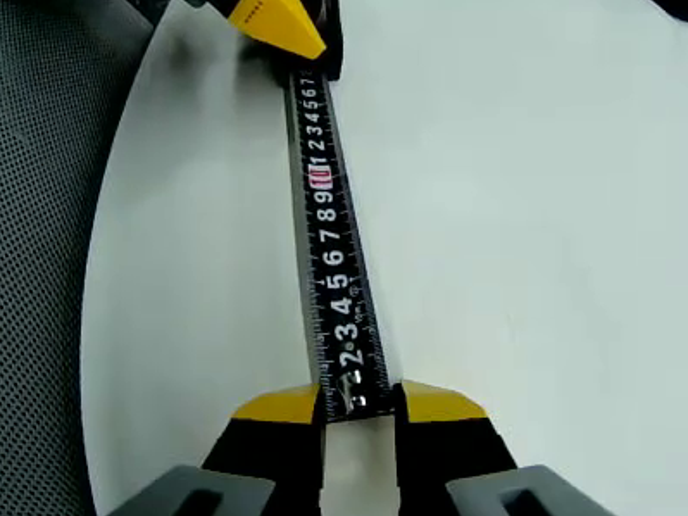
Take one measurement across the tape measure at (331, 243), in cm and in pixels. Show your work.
True size ≈ 2.4 cm
Edge pixels: (299, 250), (360, 237)
Size in the image = √((360 − 299)² + (250 − 237)²) = 62 px
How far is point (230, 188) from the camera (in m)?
0.17
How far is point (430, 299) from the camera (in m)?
0.14
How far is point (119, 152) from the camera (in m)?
0.20
